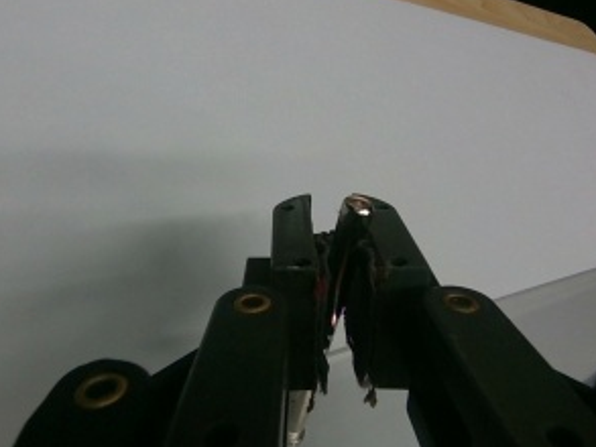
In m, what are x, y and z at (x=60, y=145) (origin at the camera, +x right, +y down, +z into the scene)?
(-0.071, -0.023, 0.129)

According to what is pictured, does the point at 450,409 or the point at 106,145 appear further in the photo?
the point at 106,145

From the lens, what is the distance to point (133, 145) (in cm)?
14.0

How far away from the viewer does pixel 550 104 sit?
316mm

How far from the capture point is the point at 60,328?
0.106 metres

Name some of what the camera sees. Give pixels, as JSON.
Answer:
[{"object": "thin metal pin", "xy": [356, 204]}]

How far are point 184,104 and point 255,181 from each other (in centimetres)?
3.8

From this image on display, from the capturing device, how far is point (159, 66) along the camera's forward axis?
0.530 ft

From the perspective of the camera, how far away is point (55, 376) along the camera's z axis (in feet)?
0.332

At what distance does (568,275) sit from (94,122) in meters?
0.225

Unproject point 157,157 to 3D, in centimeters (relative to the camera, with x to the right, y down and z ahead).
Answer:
(-4.6, -2.2, 14.3)

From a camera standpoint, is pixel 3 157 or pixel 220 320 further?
pixel 3 157

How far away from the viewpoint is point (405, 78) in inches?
9.43

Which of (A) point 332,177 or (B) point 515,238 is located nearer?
(A) point 332,177

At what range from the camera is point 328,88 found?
0.203 m

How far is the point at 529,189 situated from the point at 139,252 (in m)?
0.212

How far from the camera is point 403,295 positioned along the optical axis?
0.262 ft

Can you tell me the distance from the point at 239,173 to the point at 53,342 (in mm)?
78
